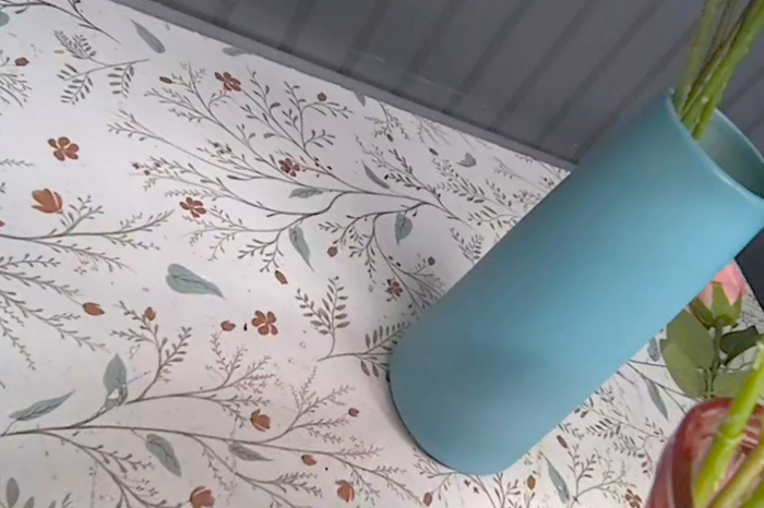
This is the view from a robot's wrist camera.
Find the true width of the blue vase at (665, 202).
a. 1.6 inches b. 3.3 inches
b.
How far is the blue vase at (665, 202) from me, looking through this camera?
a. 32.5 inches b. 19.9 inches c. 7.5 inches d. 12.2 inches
d.
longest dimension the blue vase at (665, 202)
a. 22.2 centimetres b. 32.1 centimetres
a.
